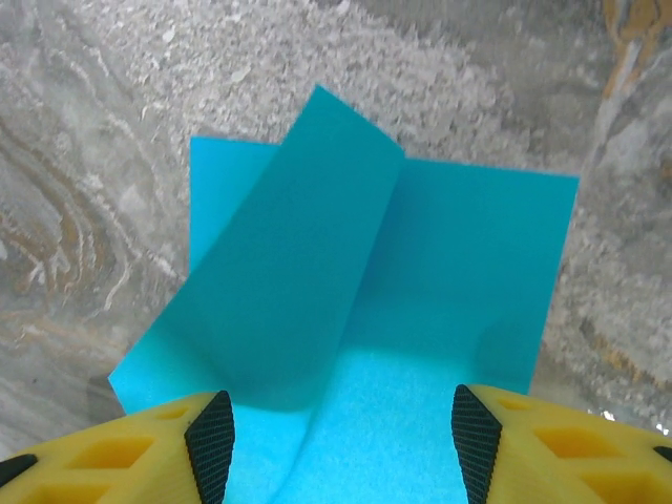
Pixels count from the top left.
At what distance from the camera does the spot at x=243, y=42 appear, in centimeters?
10.0

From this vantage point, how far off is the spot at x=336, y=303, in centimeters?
10.6

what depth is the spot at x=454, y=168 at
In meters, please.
0.092

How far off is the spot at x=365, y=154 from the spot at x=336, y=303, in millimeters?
38

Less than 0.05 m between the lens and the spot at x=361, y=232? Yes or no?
no

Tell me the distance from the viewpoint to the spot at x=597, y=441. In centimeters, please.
6.6

